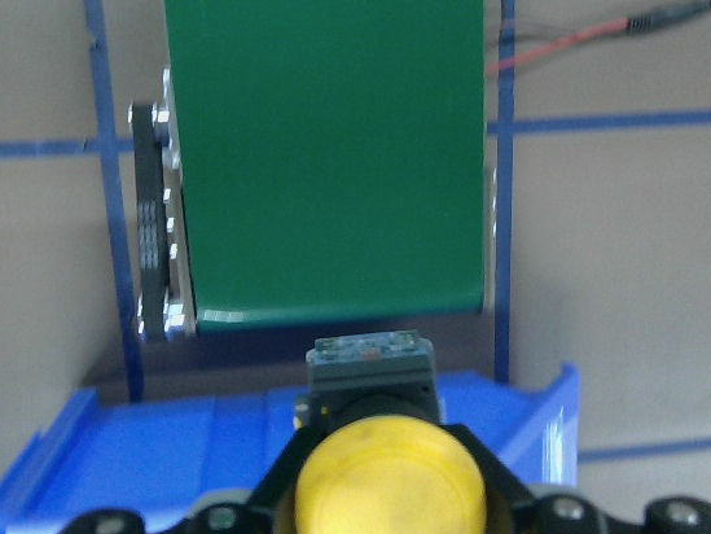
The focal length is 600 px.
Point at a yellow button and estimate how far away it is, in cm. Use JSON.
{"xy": [389, 484], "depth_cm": 12.0}
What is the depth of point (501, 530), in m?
0.11
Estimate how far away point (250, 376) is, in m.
0.39
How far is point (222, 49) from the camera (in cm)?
27.9
